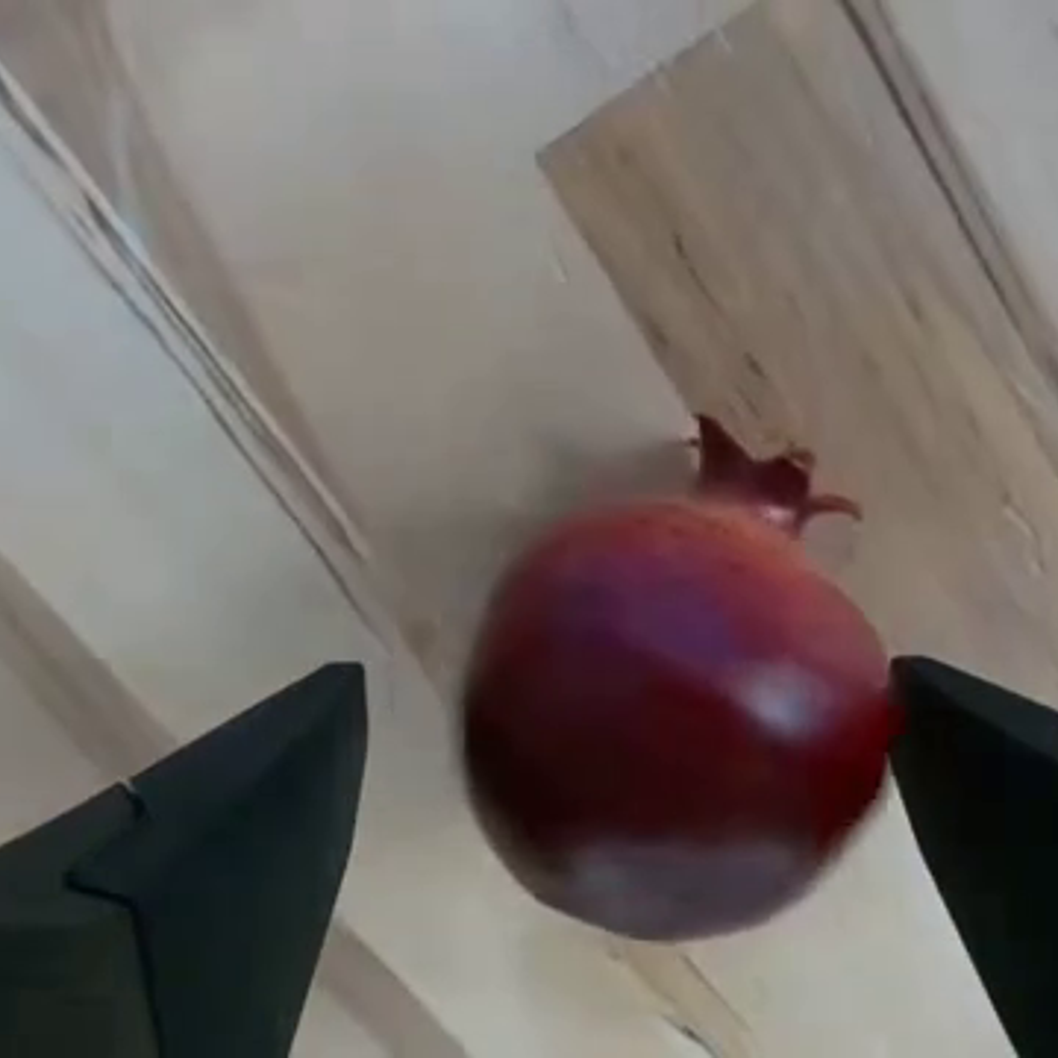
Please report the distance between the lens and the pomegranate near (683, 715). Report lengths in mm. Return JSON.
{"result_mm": 90}
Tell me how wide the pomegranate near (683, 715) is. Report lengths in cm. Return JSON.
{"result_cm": 4.5}
